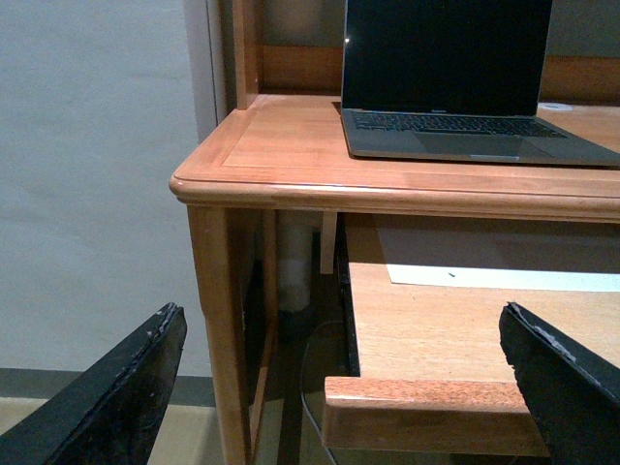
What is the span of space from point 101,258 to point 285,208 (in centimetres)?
52.3

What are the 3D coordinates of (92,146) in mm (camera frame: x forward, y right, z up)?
(622, -352, 148)

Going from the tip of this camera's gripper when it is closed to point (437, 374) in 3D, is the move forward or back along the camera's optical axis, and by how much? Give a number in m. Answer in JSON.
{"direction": "forward", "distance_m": 0.162}

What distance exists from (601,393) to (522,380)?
2.2 cm

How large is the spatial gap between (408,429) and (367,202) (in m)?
0.191

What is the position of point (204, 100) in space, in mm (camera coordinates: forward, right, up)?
(609, -166, 218)

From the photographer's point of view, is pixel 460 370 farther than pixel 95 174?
No

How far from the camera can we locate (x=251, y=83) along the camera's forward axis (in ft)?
2.105

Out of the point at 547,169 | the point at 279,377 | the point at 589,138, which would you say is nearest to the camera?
the point at 547,169

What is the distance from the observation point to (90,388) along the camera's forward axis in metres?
0.069

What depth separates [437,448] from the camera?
238 mm

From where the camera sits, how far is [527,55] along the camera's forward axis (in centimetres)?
57.5

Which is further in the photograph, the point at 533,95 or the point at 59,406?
the point at 533,95

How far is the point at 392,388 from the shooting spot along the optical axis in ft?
0.763

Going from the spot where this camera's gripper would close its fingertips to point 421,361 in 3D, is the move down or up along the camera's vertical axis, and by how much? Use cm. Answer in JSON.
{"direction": "down", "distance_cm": 6.6}

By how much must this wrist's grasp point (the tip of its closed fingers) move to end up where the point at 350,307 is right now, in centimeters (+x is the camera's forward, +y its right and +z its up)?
(22.6, 2.5, -3.7)

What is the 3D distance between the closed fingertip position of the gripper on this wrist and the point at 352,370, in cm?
19.0

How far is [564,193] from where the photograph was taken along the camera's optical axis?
356 millimetres

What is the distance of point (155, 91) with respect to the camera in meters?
0.586

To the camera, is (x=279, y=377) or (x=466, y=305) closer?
(x=466, y=305)

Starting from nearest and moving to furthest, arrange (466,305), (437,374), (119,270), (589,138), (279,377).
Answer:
(437,374)
(466,305)
(589,138)
(119,270)
(279,377)

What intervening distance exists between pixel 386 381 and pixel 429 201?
0.176 m

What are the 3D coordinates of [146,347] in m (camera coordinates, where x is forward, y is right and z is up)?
(0.080, -0.034, -0.023)

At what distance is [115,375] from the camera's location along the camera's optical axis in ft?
0.236

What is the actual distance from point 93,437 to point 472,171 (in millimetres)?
403

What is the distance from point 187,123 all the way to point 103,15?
17.8 centimetres

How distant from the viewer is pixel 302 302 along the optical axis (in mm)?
1055
